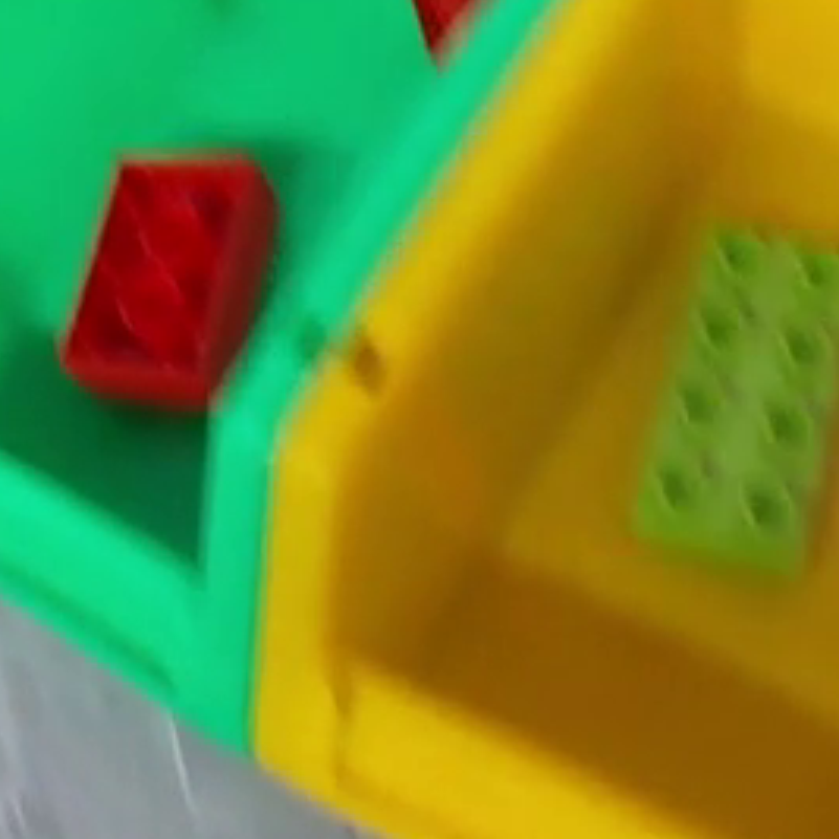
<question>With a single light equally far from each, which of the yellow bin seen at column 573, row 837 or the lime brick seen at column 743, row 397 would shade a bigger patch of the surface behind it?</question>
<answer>the yellow bin</answer>
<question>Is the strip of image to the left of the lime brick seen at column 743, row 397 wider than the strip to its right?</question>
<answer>yes</answer>
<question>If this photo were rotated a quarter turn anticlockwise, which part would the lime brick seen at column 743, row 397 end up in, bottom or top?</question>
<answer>top</answer>
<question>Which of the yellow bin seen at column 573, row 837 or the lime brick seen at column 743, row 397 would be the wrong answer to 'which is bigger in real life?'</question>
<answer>the lime brick</answer>
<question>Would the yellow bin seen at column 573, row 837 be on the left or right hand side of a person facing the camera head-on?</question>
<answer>left</answer>
